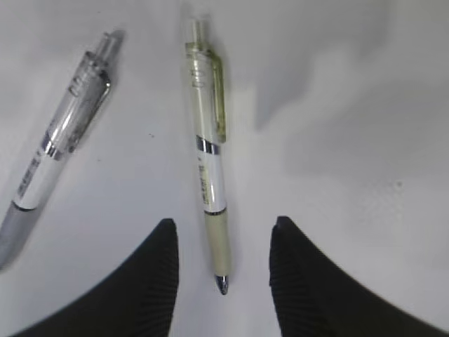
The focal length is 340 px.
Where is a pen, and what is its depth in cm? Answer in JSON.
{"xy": [205, 63], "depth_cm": 15.4}
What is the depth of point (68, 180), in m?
0.178
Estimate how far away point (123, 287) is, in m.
0.077
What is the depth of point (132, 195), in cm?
18.2
